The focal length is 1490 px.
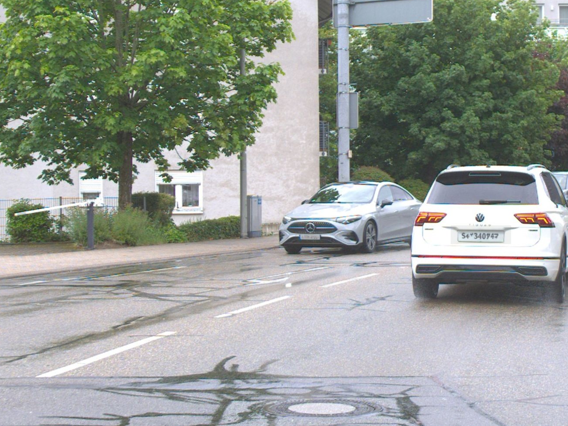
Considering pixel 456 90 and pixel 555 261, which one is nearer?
pixel 555 261

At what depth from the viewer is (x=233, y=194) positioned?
45726 millimetres

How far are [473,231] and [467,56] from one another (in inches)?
1352

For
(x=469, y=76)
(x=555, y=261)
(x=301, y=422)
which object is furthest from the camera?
(x=469, y=76)

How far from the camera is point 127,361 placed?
12.1 meters

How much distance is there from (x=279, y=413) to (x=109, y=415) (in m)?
1.11

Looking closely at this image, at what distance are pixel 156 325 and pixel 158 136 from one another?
771 inches

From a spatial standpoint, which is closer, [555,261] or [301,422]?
[301,422]

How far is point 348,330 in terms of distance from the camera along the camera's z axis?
1473 centimetres

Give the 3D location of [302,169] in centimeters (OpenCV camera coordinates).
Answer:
(59, -133, 4581)

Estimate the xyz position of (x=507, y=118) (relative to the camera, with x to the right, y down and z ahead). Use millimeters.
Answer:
(7562, -3170, 50412)

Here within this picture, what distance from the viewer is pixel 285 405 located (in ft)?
32.7

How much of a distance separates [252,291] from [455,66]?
107 ft

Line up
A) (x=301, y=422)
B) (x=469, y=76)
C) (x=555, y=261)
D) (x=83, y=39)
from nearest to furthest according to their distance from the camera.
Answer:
(x=301, y=422) → (x=555, y=261) → (x=83, y=39) → (x=469, y=76)

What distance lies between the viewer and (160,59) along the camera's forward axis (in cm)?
3062

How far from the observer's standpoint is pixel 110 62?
3152 cm

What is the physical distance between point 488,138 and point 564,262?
3349 centimetres

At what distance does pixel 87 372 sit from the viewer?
11305 millimetres

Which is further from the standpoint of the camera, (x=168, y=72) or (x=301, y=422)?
(x=168, y=72)

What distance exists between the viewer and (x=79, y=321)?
1529 centimetres

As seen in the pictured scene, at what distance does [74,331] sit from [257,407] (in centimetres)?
463

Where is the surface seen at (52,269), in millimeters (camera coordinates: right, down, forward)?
(-3759, 910, 24183)

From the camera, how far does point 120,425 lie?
9.15 meters
